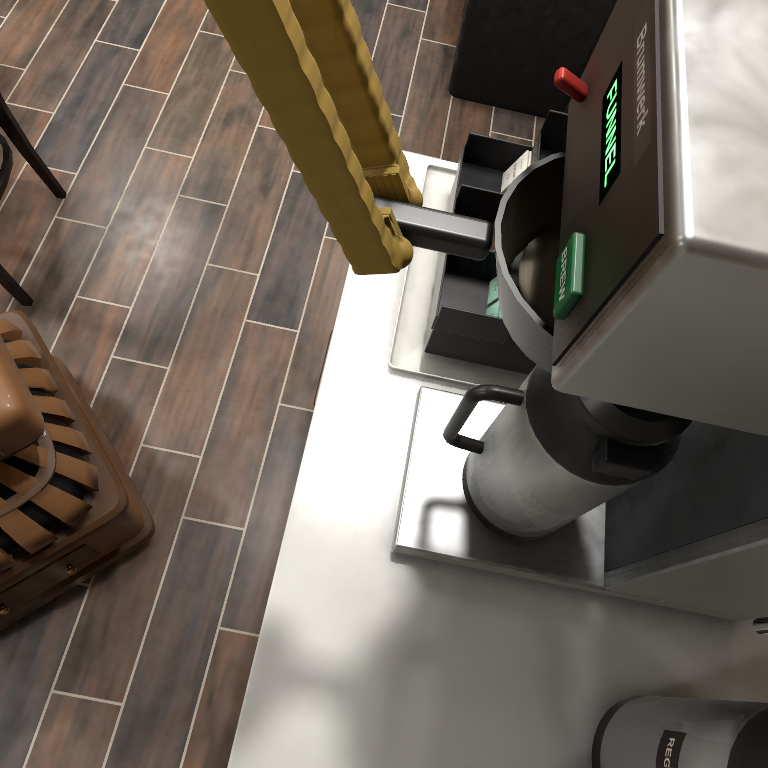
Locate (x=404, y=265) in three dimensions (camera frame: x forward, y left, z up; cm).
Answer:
(40.8, -1.3, 7.6)

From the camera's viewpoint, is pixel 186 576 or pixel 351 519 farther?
pixel 186 576

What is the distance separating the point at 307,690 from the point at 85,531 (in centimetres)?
76.1

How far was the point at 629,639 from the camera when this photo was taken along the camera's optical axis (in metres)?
0.809

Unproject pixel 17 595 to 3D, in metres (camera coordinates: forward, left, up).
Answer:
(1.362, 0.788, -0.455)

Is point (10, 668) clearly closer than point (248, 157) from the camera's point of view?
Yes

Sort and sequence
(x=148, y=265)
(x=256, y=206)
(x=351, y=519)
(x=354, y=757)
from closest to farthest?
(x=354, y=757), (x=351, y=519), (x=148, y=265), (x=256, y=206)

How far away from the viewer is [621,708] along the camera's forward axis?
74.8 cm

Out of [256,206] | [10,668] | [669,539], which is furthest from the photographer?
[256,206]

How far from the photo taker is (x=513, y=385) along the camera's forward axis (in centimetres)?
93.8

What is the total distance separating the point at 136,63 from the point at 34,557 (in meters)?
1.841

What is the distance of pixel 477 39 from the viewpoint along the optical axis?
218.2 cm

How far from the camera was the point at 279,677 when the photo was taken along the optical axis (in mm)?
743

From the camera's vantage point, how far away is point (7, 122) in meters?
1.727

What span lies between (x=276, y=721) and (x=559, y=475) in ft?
1.425

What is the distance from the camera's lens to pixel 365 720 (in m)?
0.735

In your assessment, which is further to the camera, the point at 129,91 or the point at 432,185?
the point at 129,91

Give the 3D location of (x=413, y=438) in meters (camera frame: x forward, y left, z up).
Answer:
(0.856, -0.040, -0.074)

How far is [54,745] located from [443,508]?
1.194 m

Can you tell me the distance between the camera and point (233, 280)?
1.967 meters

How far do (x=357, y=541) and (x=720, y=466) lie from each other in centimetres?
43.4

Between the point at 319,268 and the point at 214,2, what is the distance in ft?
5.854

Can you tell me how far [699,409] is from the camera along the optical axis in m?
0.337
